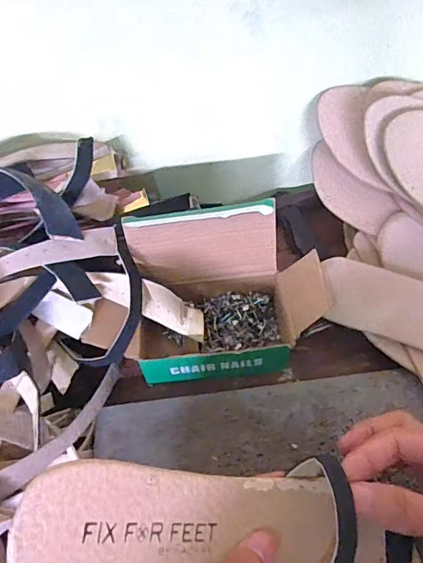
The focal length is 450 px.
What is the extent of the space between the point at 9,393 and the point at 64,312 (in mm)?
68

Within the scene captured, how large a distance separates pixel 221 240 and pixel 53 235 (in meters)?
0.132

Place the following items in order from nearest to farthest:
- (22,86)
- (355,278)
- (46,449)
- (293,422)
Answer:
1. (46,449)
2. (293,422)
3. (355,278)
4. (22,86)

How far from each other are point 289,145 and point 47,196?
0.810 ft

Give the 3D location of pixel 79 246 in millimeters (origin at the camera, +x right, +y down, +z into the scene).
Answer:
(-95, -25, 320)

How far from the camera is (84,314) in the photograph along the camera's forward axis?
335 mm

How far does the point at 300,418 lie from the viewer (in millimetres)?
341

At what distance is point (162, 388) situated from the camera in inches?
14.62

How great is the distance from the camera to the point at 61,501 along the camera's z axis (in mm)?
183

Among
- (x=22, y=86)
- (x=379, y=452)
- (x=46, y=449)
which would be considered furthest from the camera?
(x=22, y=86)

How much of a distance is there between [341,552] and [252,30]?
35.8 centimetres

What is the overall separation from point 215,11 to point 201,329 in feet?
0.812

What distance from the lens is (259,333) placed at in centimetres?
38.5

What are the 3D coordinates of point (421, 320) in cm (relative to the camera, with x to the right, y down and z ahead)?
(16.4, 3.0, 34.9)

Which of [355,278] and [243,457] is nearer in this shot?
[243,457]

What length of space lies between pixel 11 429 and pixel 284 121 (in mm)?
346

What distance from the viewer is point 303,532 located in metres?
0.240

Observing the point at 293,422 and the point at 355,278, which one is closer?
the point at 293,422

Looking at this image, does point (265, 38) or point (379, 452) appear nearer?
point (379, 452)

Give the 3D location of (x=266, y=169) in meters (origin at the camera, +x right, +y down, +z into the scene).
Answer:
(0.058, -0.118, 0.472)

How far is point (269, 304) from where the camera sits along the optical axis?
0.400 m

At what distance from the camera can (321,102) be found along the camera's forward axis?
0.397 m

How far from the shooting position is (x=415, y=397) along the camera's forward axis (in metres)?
0.342
